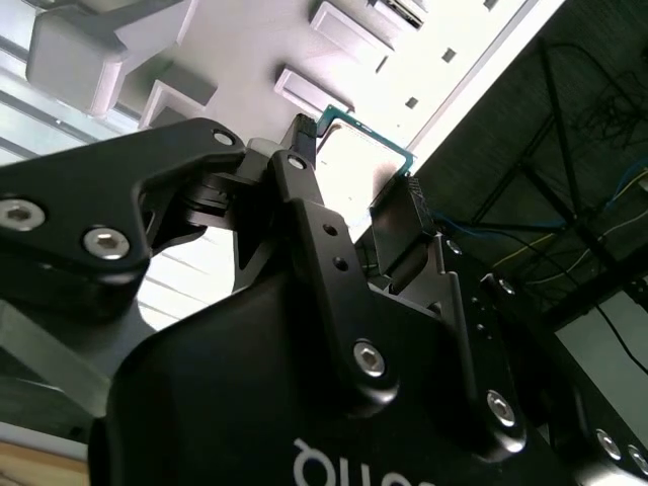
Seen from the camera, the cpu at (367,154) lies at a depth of 0.148 m.
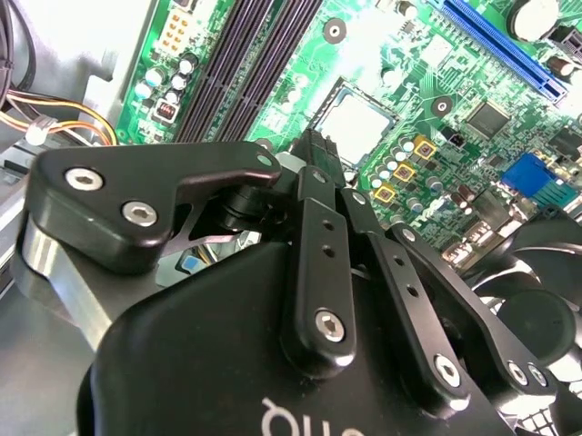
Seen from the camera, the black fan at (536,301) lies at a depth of 0.171 m.
